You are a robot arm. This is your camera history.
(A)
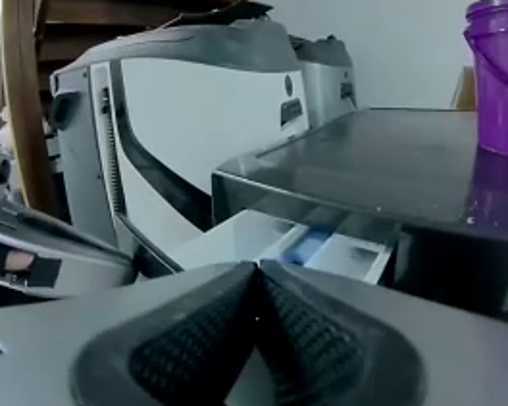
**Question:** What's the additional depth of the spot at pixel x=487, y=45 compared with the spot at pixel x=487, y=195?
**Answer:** Close to 39 mm.

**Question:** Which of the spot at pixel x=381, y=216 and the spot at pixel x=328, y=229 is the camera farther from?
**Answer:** I think the spot at pixel x=328, y=229.

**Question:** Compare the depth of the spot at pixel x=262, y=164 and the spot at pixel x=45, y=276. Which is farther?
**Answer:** Farther: the spot at pixel x=262, y=164

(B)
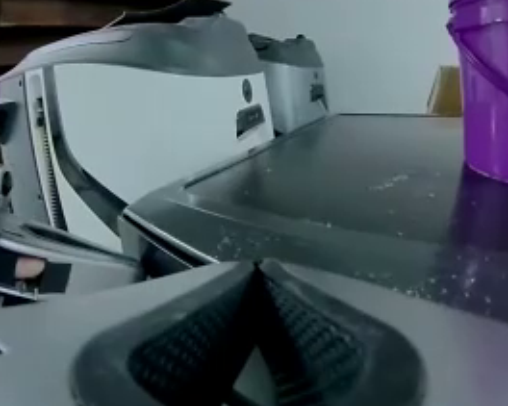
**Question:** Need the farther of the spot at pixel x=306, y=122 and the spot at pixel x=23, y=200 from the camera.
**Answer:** Farther: the spot at pixel x=306, y=122

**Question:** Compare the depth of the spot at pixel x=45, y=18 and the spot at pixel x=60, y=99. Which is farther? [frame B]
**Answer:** I'd go with the spot at pixel x=45, y=18.

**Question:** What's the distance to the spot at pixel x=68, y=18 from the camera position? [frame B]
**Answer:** 1115 mm from the camera.

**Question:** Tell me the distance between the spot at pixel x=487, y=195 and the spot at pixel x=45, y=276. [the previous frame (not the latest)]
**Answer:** Around 313 mm.

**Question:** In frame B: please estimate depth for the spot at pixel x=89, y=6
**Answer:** Around 1169 mm.

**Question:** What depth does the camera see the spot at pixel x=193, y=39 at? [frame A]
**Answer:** Approximately 496 mm.

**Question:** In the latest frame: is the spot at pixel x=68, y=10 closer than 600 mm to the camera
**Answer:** No

